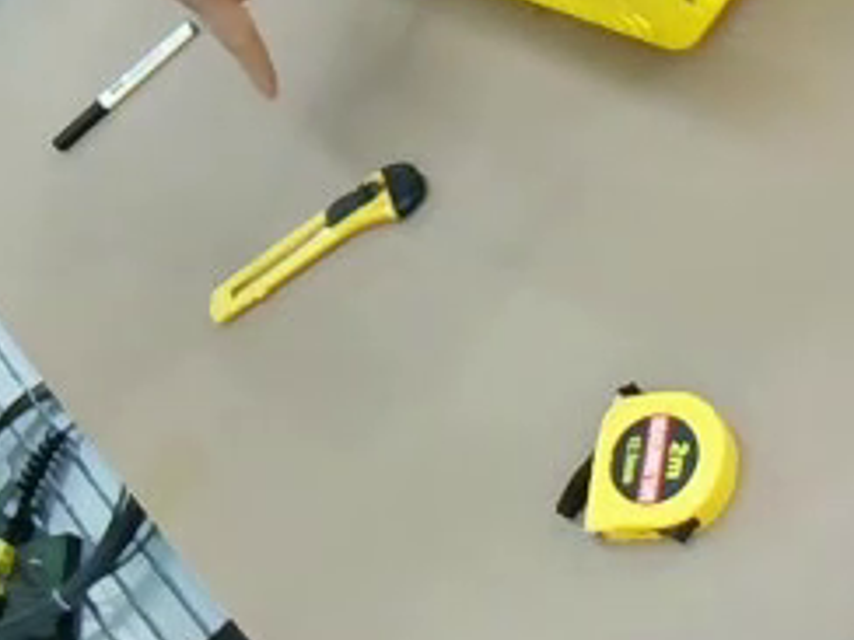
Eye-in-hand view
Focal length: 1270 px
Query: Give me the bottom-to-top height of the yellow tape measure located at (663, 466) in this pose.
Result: About 2.3 centimetres.
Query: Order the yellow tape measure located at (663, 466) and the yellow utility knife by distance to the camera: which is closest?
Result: The yellow tape measure.
